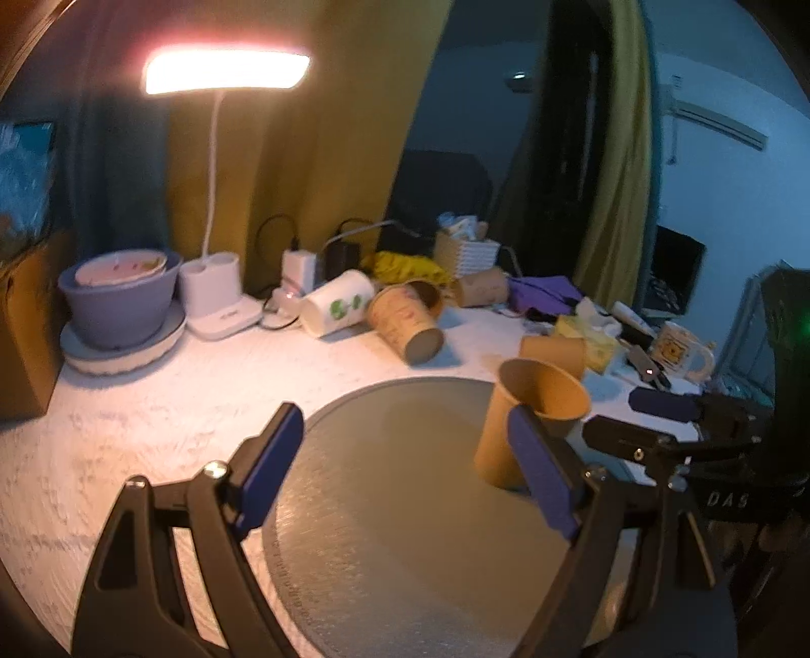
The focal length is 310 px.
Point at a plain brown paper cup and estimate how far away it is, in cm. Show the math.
Location: (400, 318)
Edge pixels: (379, 292), (435, 354)
Size in pixels = sqrt((435 - 379)^2 + (354 - 292)^2) = 84 px
Actual size: about 10.4 cm
Depth = focal length * actual size / size in pixels = 310 * 10.4 / 84 = 38.4 cm
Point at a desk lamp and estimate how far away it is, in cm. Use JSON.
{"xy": [217, 309], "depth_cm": 36.7}
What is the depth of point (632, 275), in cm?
101.9
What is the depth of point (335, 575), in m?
0.135
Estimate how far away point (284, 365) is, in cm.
32.2
